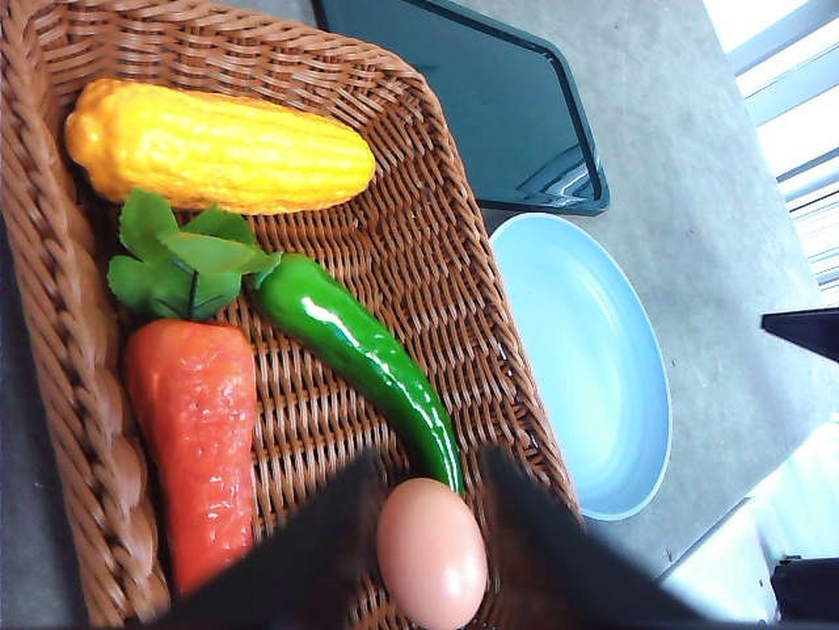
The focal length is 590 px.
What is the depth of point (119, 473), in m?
0.161
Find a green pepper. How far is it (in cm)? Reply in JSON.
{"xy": [361, 355], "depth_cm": 25.3}
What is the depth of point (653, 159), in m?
0.633
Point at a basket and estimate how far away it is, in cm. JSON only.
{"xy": [459, 264], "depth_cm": 29.4}
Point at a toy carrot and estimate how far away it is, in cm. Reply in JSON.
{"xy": [197, 439], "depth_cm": 19.6}
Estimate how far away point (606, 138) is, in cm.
57.2
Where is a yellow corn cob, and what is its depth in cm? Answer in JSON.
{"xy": [215, 146], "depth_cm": 21.8}
